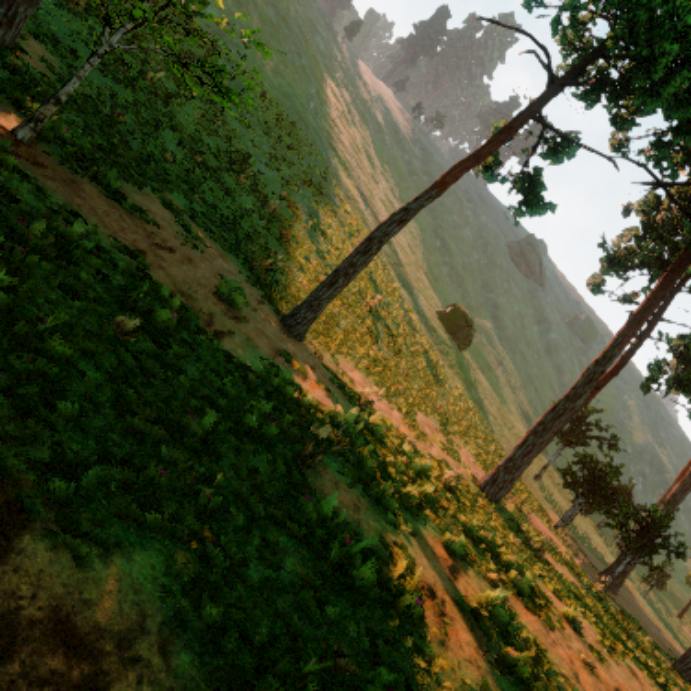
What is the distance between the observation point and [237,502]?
6.80 metres

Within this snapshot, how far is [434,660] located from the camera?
7.05m

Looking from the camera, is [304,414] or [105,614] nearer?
[105,614]

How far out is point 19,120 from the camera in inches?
473

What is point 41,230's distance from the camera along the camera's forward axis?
7.78m

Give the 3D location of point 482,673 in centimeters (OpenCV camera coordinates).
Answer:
(182, 425, 763)

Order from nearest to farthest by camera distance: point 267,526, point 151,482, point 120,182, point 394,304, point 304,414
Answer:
point 151,482
point 267,526
point 304,414
point 120,182
point 394,304

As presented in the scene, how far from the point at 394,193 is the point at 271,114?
40.6 m

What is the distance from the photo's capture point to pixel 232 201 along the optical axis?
23.5 meters

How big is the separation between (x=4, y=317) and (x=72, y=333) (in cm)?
76

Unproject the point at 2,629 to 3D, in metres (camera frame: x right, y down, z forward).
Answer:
(-1.97, 1.66, 3.89)

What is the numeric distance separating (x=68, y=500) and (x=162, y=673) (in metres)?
1.45

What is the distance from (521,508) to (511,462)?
26.4 feet

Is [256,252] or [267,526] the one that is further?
[256,252]

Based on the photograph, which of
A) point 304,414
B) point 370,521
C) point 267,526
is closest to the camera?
point 267,526

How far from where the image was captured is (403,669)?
21.3 feet

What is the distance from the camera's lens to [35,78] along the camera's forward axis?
15.0 m

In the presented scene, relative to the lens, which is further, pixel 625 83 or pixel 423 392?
pixel 423 392

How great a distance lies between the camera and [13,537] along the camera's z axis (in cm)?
432

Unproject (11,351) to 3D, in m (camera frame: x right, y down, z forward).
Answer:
(-2.91, 0.04, 5.78)

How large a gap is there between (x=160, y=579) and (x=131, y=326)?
3.59 metres

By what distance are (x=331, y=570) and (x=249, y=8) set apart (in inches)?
1927

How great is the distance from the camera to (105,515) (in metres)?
5.09
